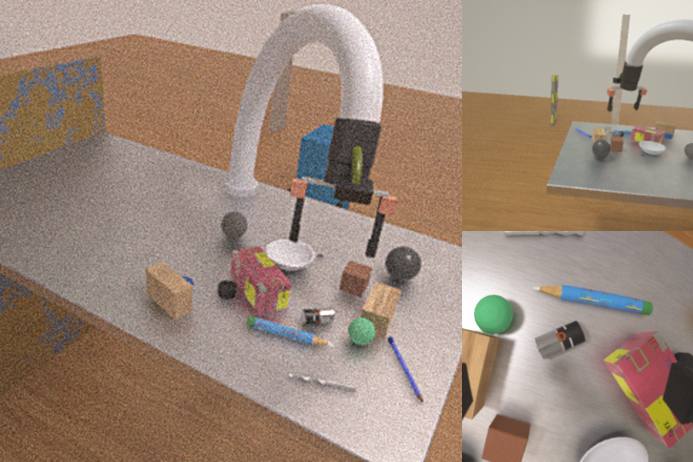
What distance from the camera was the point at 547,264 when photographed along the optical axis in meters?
0.236

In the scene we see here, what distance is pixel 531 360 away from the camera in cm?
23.6

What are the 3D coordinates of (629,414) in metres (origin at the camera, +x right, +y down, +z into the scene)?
(0.070, 0.088, 0.258)

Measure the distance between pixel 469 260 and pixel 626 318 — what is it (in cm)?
20.9

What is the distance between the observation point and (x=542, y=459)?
0.241 m

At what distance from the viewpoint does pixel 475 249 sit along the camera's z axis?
221 mm

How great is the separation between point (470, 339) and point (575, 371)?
124 millimetres

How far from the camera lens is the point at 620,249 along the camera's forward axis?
9.86 inches

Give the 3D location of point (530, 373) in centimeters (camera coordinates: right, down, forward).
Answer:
(-5.4, 3.1, 23.6)

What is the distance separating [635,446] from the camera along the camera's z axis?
0.794 feet

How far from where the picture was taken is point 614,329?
251 mm

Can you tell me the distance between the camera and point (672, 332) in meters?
0.265

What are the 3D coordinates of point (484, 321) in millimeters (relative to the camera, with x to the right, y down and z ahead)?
(-90, -25, 188)

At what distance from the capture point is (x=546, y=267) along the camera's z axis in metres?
0.236
